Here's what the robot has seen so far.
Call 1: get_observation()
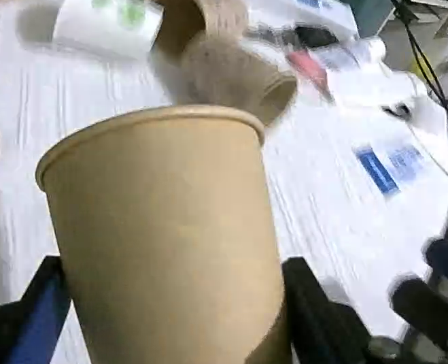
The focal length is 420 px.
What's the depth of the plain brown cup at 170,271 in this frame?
8.9 cm
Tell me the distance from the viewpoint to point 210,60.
34.7 cm
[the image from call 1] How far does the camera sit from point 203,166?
9.5 cm
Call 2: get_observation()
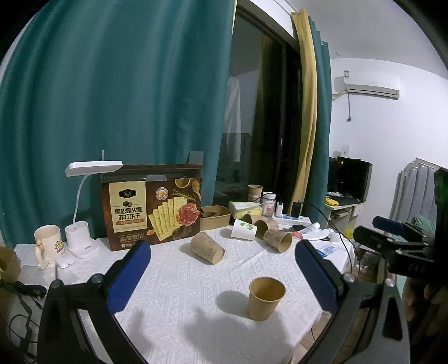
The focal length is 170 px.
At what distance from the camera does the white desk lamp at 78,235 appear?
38.0 cm
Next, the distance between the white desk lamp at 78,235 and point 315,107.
152.8 cm
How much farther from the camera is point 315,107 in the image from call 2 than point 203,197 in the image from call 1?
94.7 cm
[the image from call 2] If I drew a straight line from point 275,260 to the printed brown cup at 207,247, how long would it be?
22.6 cm
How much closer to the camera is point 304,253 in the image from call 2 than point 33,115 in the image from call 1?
21.6 cm
